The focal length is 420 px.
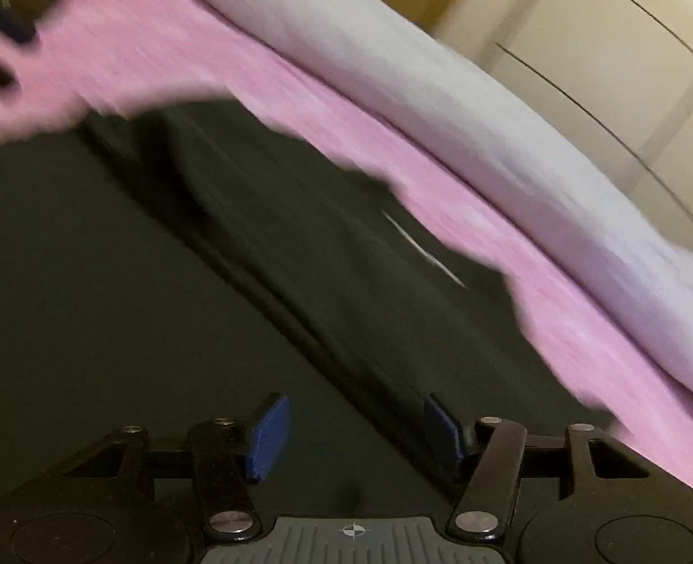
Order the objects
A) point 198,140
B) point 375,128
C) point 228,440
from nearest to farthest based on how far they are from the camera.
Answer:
1. point 228,440
2. point 198,140
3. point 375,128

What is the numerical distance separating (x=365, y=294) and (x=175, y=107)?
0.238 metres

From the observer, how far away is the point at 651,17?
3.371 feet

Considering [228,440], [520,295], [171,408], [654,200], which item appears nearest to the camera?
[228,440]

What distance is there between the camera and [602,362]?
40.5 centimetres

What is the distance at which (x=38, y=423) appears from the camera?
124mm

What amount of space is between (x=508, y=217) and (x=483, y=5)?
4.566 ft

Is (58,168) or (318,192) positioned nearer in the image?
(58,168)

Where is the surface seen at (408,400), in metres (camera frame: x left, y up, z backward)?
(-0.034, -0.065, -0.221)

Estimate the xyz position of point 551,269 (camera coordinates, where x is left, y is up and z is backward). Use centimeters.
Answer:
(-26.4, 1.8, -49.1)

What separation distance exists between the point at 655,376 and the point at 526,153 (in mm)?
367

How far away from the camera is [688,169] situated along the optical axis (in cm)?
112.4

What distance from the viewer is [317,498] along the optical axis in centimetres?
15.0

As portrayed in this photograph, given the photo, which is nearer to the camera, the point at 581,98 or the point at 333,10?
the point at 333,10

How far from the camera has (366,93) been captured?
55.1 cm

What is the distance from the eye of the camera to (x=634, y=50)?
1.118m

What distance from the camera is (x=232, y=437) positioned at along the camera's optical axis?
0.296 ft

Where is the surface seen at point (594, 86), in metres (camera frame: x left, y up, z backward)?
(-0.934, 0.759, -1.253)

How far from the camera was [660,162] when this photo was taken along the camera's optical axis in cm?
118.7

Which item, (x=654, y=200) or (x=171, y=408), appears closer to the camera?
(x=171, y=408)

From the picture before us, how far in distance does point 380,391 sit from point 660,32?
1758 millimetres

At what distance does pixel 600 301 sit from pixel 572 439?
0.491 metres

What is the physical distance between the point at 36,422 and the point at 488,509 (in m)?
0.161
